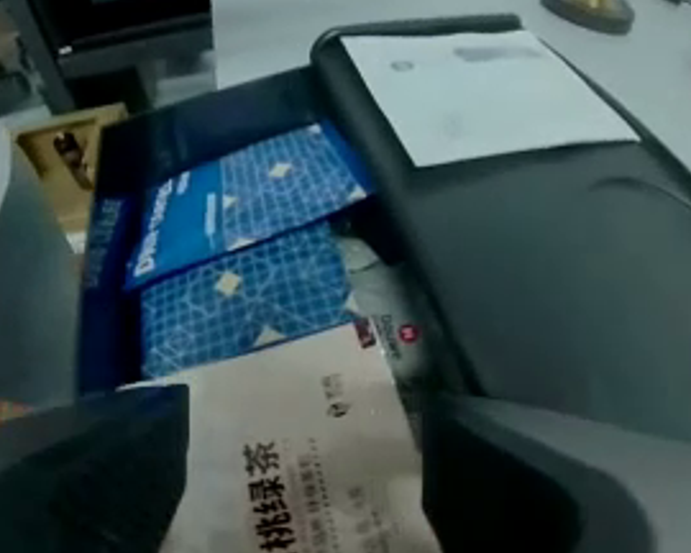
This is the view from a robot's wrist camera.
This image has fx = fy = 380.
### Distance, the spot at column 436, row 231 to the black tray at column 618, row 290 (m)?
The distance is about 0.066 m.

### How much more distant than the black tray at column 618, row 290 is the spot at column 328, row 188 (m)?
Looks like 0.051 m.

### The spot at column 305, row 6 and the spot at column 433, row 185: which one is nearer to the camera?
I'd say the spot at column 433, row 185.

